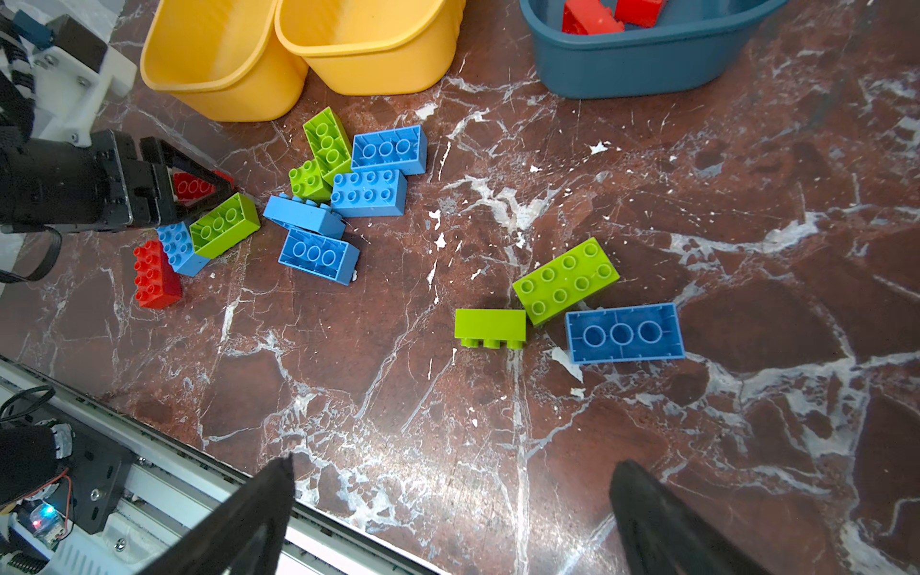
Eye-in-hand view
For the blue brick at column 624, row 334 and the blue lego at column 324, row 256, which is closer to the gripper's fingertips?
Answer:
The blue brick.
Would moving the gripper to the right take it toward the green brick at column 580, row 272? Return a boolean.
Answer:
True
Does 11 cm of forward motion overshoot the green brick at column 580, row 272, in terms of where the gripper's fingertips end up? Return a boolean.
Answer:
False
